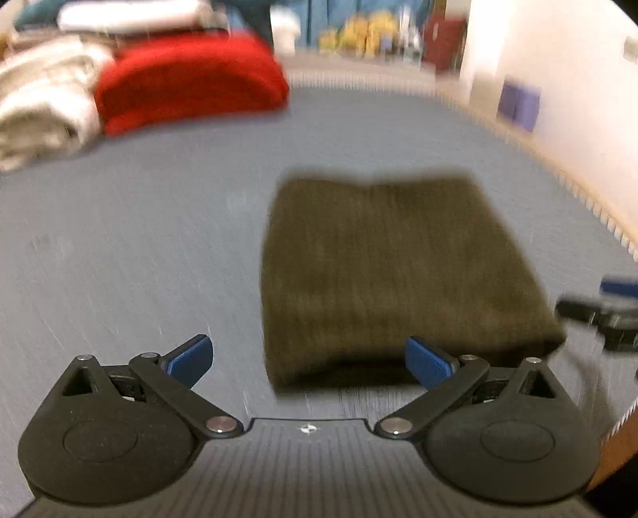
1. Estimate the real-world distance between point [291, 355] and point [521, 333]. [cm] Digits only.
16.7
2. In terms of depth, which comes first from the camera: point [434, 65] or point [521, 333]?
point [521, 333]
3. Distance from point [113, 217] to point [434, 65]? [cm] Digits only.
139.9
4. I need to know which is nearer the camera, point [291, 355] or point [138, 151].
point [291, 355]
